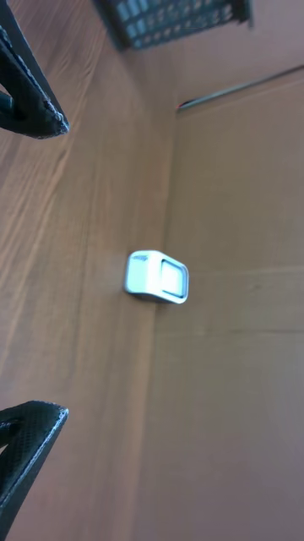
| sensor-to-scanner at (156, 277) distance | 537 mm |
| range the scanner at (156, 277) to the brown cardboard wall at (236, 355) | 232 mm |
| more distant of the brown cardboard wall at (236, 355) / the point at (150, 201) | the point at (150, 201) |
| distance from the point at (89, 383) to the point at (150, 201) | 457 mm |
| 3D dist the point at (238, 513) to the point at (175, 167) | 854 mm |
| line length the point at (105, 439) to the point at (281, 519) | 305 mm |
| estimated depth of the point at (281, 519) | 431 mm |
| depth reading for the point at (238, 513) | 453 mm |
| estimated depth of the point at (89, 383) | 421 mm |
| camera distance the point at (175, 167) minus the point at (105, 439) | 436 mm |
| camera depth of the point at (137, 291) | 527 mm |
